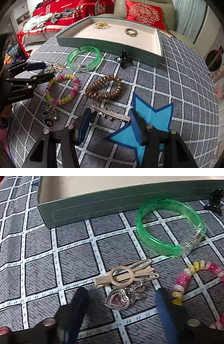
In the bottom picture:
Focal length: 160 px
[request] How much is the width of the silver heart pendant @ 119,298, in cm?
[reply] About 1.6 centimeters across.
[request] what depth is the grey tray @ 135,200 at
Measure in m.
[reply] Somewhere near 0.173 meters.
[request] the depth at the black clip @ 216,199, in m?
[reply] It's about 0.179 meters away.
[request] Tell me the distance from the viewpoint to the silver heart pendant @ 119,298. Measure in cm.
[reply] 12.2 centimeters or so.
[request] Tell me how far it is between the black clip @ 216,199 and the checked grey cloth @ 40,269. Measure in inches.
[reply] Around 8.7 inches, point to point.
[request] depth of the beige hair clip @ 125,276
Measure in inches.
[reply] Depth: 5.3 inches.
